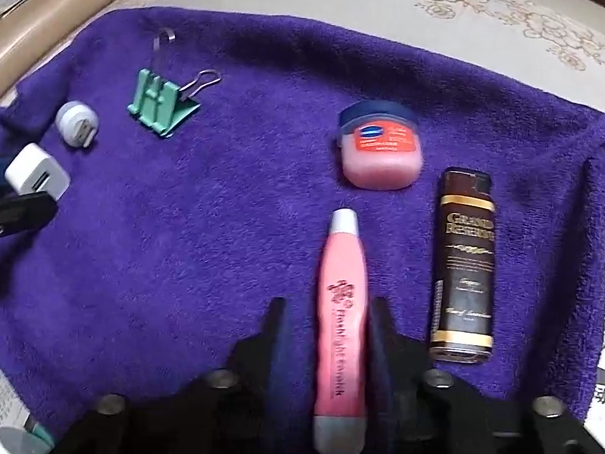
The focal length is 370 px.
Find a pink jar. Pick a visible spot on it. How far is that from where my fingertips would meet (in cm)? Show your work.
Where the fingertips would meet: at (331, 317), depth: about 12.9 cm
Pink jar: at (382, 157), depth: about 14.3 cm
Ahead = object depth - fingertip depth = 14.3 - 12.9 = 1.4 cm
Right of the fingertips: about 2.0 cm
Down from the fingertips: about -6.0 cm
Straight-line distance = sqrt(ahead^2 + right^2 + down^2) = sqrt(1.4^2 + 2.0^2 + (-6.0)^2) = 6.5 cm
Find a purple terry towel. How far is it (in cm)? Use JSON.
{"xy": [167, 249], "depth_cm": 14.4}
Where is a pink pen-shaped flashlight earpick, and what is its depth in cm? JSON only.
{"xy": [339, 410], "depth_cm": 10.1}
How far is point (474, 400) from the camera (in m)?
0.07
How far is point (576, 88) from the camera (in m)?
0.20
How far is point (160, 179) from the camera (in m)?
0.16
